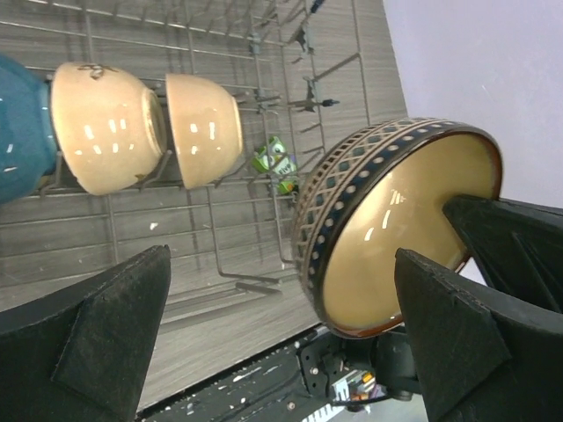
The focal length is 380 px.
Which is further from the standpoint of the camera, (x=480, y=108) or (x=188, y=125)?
(x=480, y=108)

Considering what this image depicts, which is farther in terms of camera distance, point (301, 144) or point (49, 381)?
point (301, 144)

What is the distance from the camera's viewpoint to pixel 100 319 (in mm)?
95

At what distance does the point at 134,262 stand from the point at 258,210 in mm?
394

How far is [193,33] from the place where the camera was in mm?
489

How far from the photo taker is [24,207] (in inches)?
14.57

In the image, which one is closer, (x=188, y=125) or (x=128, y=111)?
(x=128, y=111)

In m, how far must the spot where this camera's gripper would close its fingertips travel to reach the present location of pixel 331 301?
0.05

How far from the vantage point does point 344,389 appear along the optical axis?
0.56 m

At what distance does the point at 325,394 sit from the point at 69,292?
20.42 inches

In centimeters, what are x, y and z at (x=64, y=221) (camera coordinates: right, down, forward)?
(-22.1, 1.1, 38.8)

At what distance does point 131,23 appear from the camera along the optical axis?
445 millimetres

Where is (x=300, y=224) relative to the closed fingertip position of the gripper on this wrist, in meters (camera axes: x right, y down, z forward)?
(0.008, -0.013, 0.011)

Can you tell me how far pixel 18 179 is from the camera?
280 millimetres

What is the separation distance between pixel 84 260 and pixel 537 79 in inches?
26.48

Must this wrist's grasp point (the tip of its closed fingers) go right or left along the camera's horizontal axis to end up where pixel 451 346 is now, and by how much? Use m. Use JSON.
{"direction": "right", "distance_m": 0.045}

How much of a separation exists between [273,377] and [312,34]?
0.52 meters

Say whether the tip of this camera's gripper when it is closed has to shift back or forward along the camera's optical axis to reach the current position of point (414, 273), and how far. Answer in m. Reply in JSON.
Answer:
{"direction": "back", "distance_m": 0.023}

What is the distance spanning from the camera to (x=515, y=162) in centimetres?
62.2

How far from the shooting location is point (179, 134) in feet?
1.09

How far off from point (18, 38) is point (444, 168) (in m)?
0.42

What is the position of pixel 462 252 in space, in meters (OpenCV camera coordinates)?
(0.103, 0.024, 0.214)

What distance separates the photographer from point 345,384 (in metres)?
0.56

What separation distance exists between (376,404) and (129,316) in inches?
23.35

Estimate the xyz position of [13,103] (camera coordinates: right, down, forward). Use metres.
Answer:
(-0.188, -0.076, 0.268)

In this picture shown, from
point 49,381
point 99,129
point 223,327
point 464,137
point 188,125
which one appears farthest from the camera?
point 223,327

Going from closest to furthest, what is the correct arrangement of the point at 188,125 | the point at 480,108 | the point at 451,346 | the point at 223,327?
the point at 451,346
the point at 188,125
the point at 223,327
the point at 480,108
